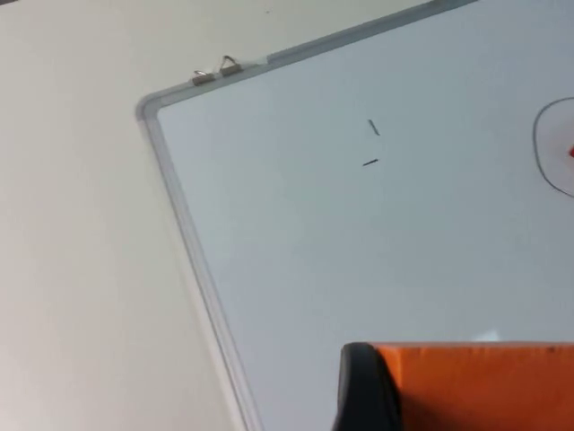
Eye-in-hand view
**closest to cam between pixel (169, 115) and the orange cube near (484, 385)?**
Going with the orange cube near (484, 385).

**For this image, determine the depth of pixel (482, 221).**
Around 42.8 centimetres.

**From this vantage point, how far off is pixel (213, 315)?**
40.5 centimetres, roughly.

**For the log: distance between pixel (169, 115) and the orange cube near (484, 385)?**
~42.4 centimetres

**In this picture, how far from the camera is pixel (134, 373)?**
It's roughly 39.0 centimetres from the lens.

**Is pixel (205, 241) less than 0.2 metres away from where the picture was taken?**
no

